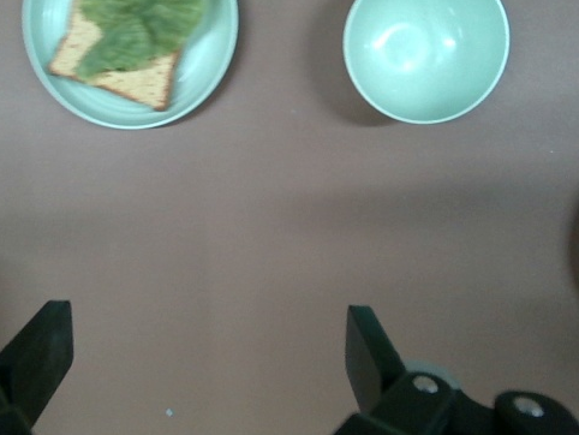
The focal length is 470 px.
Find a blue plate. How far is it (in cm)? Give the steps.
Pixel: (204, 61)
Edges: (23, 27), (237, 9)
Span in pixels = √((237 − 23)² + (27 − 9)²) = 215 px
Physical span ≈ 20.1 cm
Distance = focal length × physical span / span in pixels = 470 × 20.1 / 215 = 43.9 cm
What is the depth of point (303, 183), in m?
0.457
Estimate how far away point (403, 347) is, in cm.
46.8
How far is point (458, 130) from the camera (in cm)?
44.4
